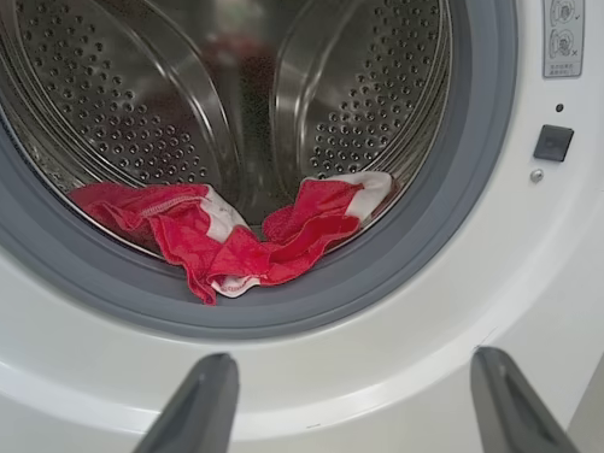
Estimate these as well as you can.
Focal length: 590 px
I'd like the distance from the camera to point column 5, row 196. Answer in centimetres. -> Approximately 35.6cm.
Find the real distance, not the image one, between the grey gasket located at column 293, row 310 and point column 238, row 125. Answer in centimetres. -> approx 28.3cm
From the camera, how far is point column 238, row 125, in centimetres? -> Roughly 62.6cm from the viewpoint.
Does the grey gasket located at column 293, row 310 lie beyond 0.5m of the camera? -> No.
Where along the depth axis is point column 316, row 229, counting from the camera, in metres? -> About 0.453m.
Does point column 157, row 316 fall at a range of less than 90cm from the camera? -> Yes.
